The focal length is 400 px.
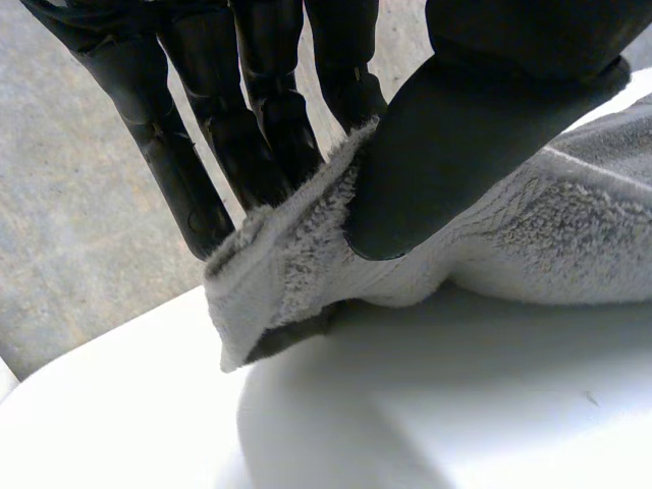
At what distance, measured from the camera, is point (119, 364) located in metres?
0.438

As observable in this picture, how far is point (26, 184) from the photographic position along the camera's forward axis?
52.2cm

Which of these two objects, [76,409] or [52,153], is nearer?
[76,409]

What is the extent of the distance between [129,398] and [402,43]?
0.643 metres

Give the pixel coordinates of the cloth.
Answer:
(305,256)

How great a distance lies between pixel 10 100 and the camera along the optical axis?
50.2 centimetres

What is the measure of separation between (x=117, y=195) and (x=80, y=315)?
18.0cm

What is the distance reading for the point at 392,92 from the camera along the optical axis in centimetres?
67.1

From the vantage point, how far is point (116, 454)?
27.4cm

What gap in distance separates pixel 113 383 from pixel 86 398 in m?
0.027

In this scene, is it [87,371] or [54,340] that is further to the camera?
[54,340]

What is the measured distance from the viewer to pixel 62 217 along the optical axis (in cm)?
54.1

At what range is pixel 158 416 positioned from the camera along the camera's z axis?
0.300 m

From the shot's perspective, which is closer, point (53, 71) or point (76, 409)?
point (76, 409)

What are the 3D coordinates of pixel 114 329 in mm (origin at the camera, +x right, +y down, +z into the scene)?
(-309, 119, 578)

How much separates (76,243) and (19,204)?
0.272 ft

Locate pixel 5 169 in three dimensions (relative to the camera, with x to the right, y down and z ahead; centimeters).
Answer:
(-41.5, -10.1, 51.2)

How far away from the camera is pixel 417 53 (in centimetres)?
67.6
